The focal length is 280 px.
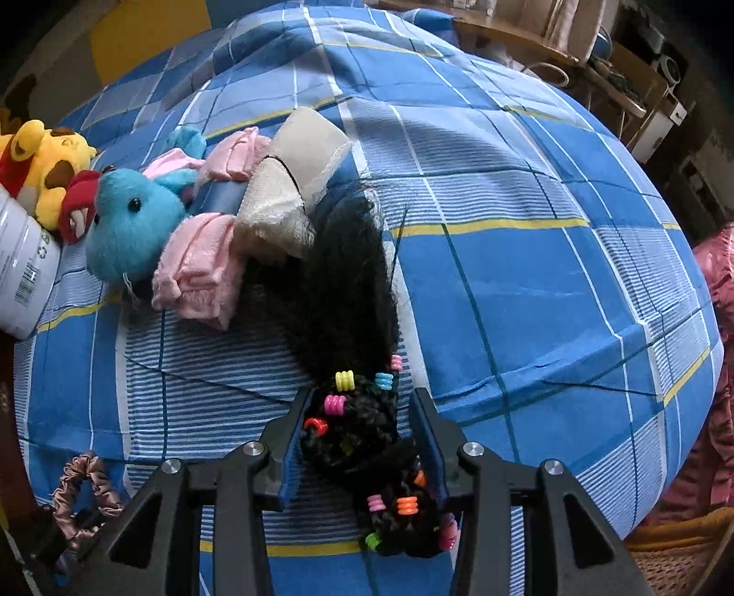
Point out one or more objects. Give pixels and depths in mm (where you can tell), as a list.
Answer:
- desk [525,36]
- black hairpiece [349,321]: 106 mm
- blue plush [124,220]
- pink rolled towel [202,271]: 105 mm
- cream rolled towel [294,193]: 117 mm

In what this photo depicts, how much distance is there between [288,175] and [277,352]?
0.09 metres

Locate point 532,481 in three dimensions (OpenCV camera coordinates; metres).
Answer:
(0.050, 0.048, 0.061)

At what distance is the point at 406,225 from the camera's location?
156 mm

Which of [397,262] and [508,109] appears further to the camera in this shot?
[508,109]

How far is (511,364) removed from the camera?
12.5 centimetres

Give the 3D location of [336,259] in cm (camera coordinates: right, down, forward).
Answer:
(-0.9, -2.3, 10.5)

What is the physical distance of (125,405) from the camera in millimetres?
119

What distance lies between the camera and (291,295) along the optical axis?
0.13 meters

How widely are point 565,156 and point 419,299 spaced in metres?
0.23

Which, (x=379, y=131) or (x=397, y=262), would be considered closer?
(x=397, y=262)

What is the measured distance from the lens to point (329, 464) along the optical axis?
8.9 cm

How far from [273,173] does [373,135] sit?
10.8 cm

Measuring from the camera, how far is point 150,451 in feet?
0.36

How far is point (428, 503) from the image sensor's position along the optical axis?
84 millimetres

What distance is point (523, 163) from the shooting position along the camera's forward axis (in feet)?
0.57

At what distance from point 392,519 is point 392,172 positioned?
0.633 ft

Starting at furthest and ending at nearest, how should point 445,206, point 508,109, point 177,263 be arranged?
point 508,109
point 445,206
point 177,263
